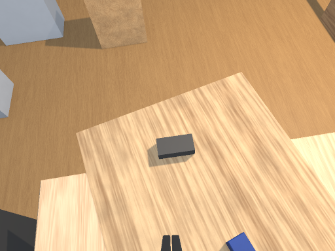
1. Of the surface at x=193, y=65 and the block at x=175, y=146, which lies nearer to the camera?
block at x=175, y=146
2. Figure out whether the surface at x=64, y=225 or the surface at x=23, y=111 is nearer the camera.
surface at x=64, y=225
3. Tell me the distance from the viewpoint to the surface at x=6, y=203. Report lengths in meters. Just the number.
1.30
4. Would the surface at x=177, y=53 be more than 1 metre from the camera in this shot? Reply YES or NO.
YES.
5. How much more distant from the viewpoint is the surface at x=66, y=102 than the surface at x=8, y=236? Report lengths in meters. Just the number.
0.97
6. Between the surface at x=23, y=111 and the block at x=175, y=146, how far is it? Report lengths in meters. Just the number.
1.46
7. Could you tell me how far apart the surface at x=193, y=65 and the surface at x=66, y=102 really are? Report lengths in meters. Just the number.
0.86
